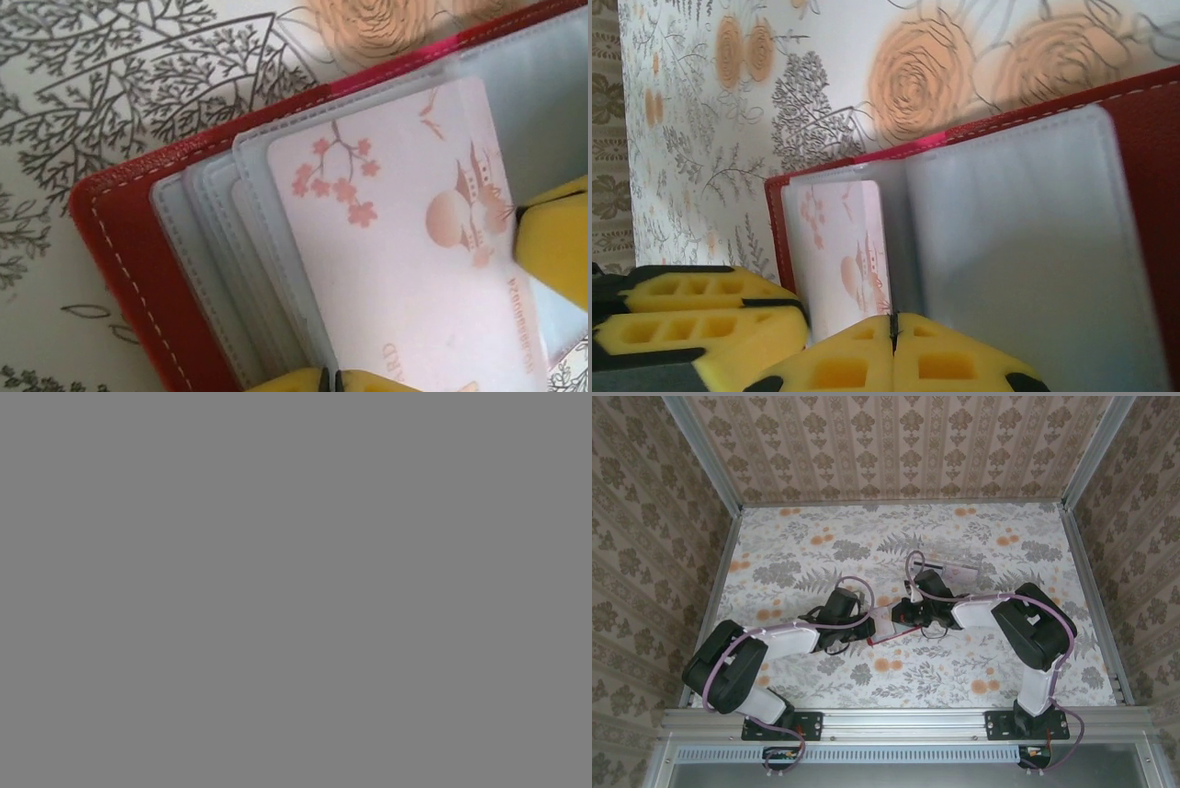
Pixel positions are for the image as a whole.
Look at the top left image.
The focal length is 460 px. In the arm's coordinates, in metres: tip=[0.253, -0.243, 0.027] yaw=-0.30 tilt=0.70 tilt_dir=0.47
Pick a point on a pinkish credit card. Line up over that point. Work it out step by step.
Pinkish credit card: at (402, 233)
Spot straight below the gripper: (302, 372)
Gap right in the picture: about 0.014 m
Gap up in the picture: about 0.032 m
Picture right, in the arm's axes = (cos(yaw), sin(yaw)) = (cos(-0.30), sin(-0.30)) = (0.955, -0.296)
Picture up, in the arm's axes = (-sin(yaw), cos(yaw)) = (0.296, 0.955)
Move = gap right * picture right + gap up * picture up = 0.014 * (0.955, -0.296) + 0.032 * (0.296, 0.955) = (0.023, 0.026) m
Goal = tip + move = (0.253, -0.243) + (0.023, 0.026) = (0.276, -0.217) m
Distance to move = sqrt(0.023^2 + 0.026^2) = 0.035 m
Lined up already (within 0.02 m)? 0.035 >= 0.02, so no
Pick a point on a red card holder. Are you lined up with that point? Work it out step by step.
Red card holder: at (143, 245)
Spot straight below the gripper: (302, 372)
Gap right in the picture: about -0.036 m
Gap up in the picture: about 0.031 m
Picture right, in the arm's axes = (cos(yaw), sin(yaw)) = (cos(-0.30), sin(-0.30)) = (0.955, -0.296)
Picture up, in the arm's axes = (-sin(yaw), cos(yaw)) = (0.296, 0.955)
Move = gap right * picture right + gap up * picture up = -0.036 * (0.955, -0.296) + 0.031 * (0.296, 0.955) = (-0.025, 0.040) m
Goal = tip + move = (0.253, -0.243) + (-0.025, 0.040) = (0.228, -0.203) m
Distance to move = sqrt((-0.025)^2 + 0.040^2) = 0.047 m
Lined up (within 0.02 m)? 0.047 >= 0.02, so no
